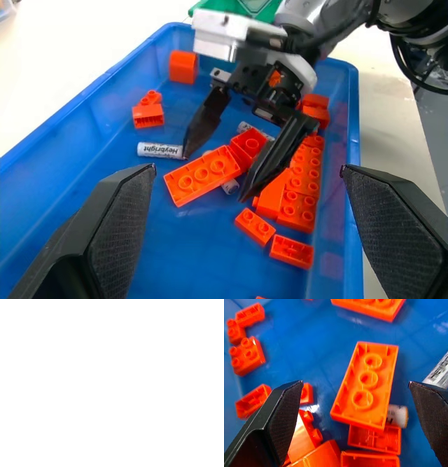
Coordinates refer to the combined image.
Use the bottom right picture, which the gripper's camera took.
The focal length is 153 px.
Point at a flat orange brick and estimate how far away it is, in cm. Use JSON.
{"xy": [365, 384], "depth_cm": 10.8}
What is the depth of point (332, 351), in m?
0.145
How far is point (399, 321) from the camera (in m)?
0.141
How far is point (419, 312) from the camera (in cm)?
13.9
